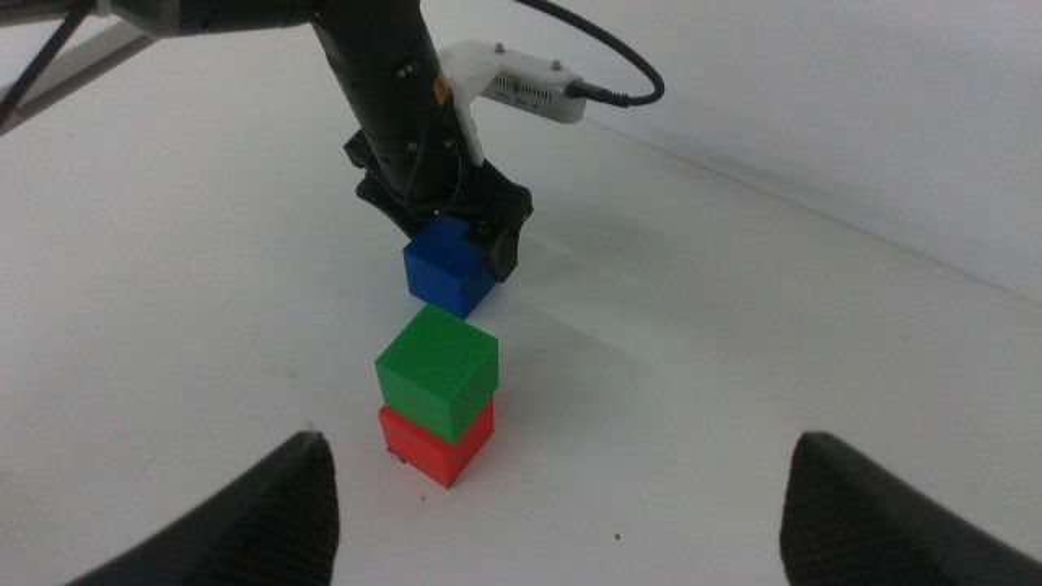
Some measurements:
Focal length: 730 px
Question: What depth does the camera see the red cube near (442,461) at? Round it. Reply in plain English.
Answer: Roughly 44 centimeters.

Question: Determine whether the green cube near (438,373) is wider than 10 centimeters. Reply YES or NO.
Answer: NO

